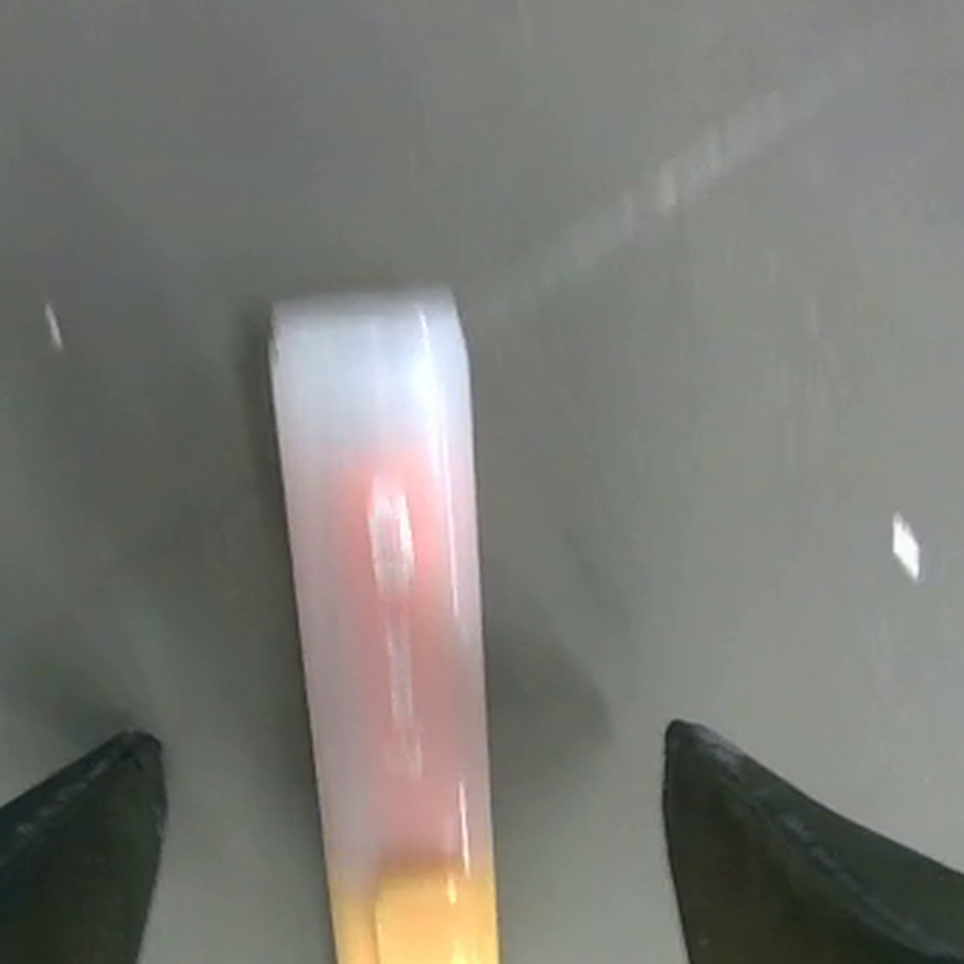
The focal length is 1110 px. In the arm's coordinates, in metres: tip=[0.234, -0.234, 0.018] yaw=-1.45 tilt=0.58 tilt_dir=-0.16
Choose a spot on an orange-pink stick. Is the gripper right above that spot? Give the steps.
Orange-pink stick: at (393, 697)
Where the gripper would land: (404, 752)
Offset right in the image ≈ -0.003 m
Offset up in the image ≈ 0.010 m
Image right, in the arm's axes = (cos(yaw), sin(yaw)) = (cos(-1.45), sin(-1.45)) = (0.121, -0.993)
Image up, in the arm's axes = (-sin(yaw), cos(yaw)) = (0.993, 0.121)
Move = offset right × image right + offset up × image up = -0.003 × (0.121, -0.993) + 0.010 × (0.993, 0.121) = (0.010, 0.004) m
Target = tip + move = (0.234, -0.234) + (0.010, 0.004) = (0.244, -0.230) m
Distance to move = √(0.010² + 0.004²) = 0.011 m
Lined up (within 0.02 m)? 0.011 < 0.02, so yes
